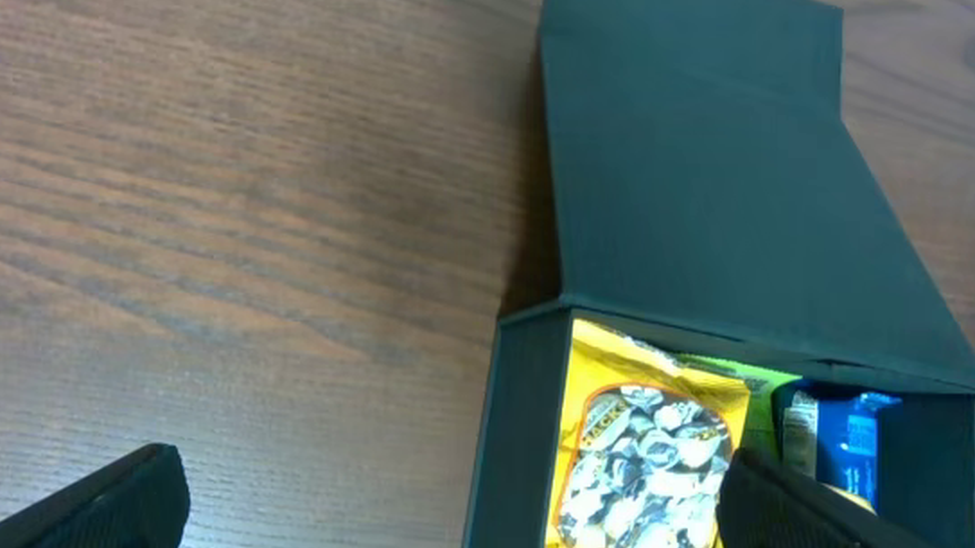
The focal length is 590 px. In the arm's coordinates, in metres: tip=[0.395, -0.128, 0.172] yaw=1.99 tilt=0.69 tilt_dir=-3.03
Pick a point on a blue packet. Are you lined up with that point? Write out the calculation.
Blue packet: pixel (828, 424)
Where the gripper would land if it went straight down: (350, 419)
Error right in the image ≈ 0.222 m
Error up in the image ≈ -0.001 m
Image right, in the arm's axes = (cos(yaw), sin(yaw)) = (cos(1.99), sin(1.99)) = (-0.407, 0.913)
Image up, in the arm's axes = (-sin(yaw), cos(yaw)) = (-0.913, -0.407)
Move = error right × image right + error up × image up = 0.222 × (-0.407, 0.913) + (-0.001) × (-0.913, -0.407) = (-0.089, 0.203) m
Target = tip + move = (0.395, -0.128) + (-0.089, 0.203) = (0.306, 0.075) m
Distance to move = √((-0.089)² + 0.203²) = 0.222 m
Lined up (within 0.02 m)? 0.222 ≥ 0.02, so no
